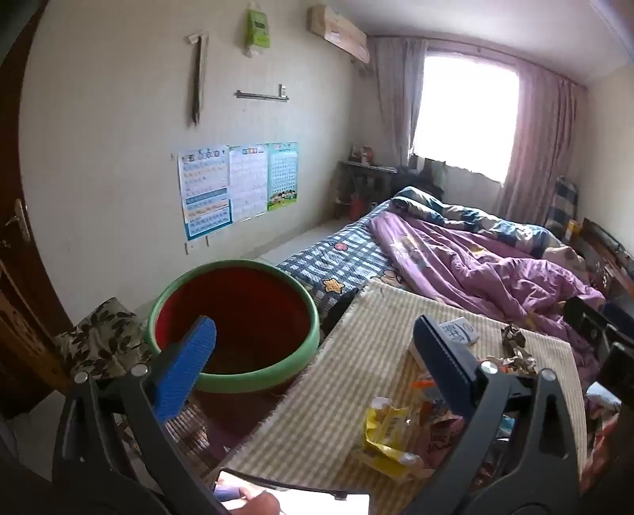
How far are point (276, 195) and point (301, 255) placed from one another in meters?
1.057

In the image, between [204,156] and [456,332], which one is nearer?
[456,332]

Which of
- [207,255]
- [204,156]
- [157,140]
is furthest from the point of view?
[207,255]

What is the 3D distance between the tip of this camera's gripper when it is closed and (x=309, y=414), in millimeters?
190

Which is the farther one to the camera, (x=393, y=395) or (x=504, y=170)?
(x=504, y=170)

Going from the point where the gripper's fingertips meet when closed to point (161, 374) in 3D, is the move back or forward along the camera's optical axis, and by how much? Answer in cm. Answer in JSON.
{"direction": "back", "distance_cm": 6.9}

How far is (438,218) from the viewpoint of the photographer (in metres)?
1.597

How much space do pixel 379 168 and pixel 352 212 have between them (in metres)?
0.657

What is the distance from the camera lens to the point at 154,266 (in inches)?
50.97

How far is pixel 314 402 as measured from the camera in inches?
9.86

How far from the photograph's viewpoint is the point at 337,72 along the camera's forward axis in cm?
212.4

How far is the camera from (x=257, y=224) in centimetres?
199.7

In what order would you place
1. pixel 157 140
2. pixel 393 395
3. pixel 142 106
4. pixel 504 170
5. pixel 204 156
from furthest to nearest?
pixel 504 170
pixel 204 156
pixel 157 140
pixel 142 106
pixel 393 395

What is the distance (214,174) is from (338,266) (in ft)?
3.392

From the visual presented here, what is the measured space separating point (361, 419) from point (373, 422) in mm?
41

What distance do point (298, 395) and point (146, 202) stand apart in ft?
4.483

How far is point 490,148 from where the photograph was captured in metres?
2.060

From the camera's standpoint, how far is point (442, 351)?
0.254 ft

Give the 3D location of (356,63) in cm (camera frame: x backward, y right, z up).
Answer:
(-229.0, 49.1, 224.3)

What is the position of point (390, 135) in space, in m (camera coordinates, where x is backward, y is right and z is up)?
(-2.597, 0.888, 1.356)

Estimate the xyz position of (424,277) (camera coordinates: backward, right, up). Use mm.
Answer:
(-1080, 522, -139)

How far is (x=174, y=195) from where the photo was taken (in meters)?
1.285

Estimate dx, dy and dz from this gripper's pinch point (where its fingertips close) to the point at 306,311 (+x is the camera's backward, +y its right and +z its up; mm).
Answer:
(-209, -12, -55)

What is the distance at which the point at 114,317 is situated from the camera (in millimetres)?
696

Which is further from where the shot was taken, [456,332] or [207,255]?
[207,255]

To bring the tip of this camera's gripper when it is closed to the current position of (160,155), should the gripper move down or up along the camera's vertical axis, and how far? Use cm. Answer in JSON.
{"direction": "up", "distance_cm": 56.4}

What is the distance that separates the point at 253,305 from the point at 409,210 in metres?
1.546
